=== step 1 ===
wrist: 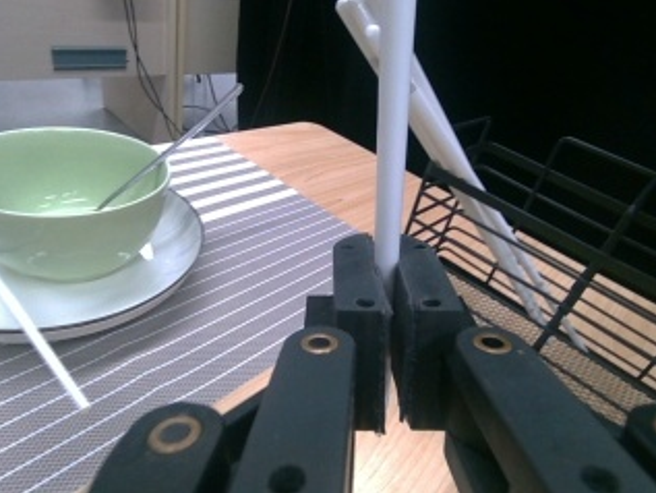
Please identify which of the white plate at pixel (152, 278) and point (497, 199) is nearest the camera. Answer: Point (497, 199)
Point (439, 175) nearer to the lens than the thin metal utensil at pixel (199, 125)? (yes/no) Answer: Yes
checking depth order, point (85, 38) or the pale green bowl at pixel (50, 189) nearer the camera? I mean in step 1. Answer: The pale green bowl at pixel (50, 189)
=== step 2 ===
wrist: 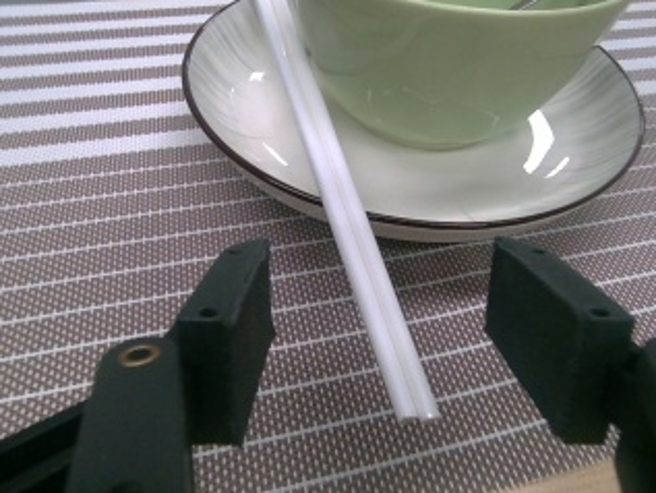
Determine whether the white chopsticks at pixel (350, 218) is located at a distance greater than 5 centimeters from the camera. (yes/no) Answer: Yes
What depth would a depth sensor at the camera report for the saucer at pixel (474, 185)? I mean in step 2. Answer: Approximately 17.2 centimeters
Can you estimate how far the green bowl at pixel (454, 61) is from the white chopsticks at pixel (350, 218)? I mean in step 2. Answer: Approximately 5.7 centimeters
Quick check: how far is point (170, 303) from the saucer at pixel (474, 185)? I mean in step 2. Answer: Approximately 11.8 centimeters
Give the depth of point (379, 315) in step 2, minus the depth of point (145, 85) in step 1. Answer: -141.7 centimeters
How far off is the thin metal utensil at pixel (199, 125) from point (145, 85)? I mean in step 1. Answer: Approximately 139.9 centimeters
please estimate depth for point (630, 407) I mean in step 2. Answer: Approximately 6.6 centimeters
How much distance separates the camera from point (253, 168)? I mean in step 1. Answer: Approximately 48.3 centimeters
